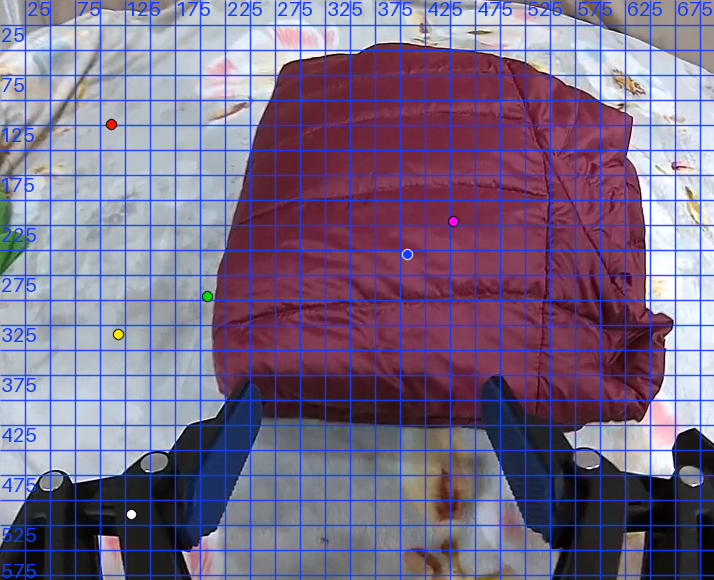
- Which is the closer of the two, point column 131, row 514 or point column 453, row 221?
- point column 131, row 514
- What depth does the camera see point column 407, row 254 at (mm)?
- 174 mm
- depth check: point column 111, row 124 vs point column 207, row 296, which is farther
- point column 111, row 124
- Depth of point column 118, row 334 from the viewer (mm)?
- 256 mm
